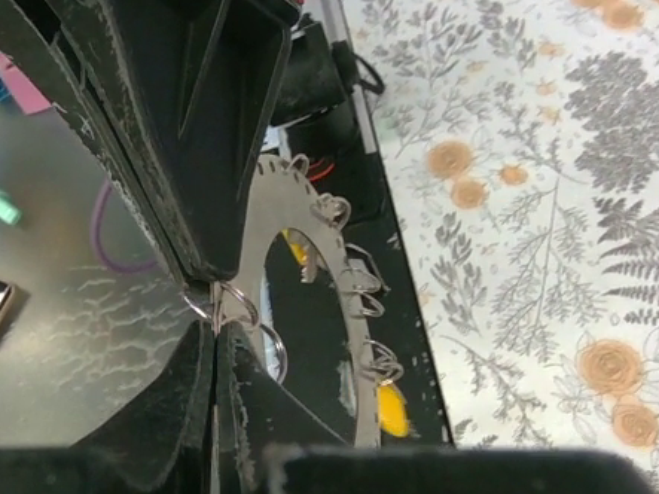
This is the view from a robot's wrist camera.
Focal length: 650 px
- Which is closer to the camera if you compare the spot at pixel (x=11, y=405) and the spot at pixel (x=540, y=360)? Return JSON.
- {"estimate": "spot at pixel (x=540, y=360)"}
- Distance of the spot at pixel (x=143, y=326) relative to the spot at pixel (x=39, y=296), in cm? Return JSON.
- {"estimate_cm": 13.9}
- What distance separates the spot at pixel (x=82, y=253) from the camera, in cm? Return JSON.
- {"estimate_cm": 64.8}
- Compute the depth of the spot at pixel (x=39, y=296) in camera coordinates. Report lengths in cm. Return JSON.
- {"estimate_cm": 63.5}
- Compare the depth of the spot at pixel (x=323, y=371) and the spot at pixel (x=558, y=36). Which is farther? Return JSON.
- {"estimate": "spot at pixel (x=558, y=36)"}
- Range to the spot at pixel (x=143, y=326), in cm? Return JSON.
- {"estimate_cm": 58.6}
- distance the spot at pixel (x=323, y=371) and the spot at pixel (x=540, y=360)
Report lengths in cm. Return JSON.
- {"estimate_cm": 16.0}
